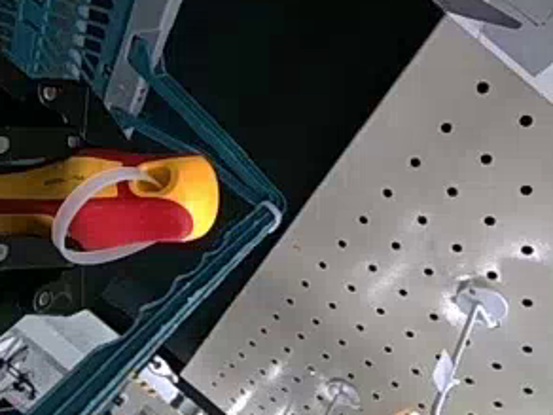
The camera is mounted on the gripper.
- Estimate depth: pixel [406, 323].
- 312 millimeters
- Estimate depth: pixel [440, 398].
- 215 millimeters
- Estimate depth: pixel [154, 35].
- 225 millimeters
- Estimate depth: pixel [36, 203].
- 122 millimeters
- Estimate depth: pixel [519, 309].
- 262 millimeters
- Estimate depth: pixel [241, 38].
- 302 millimeters
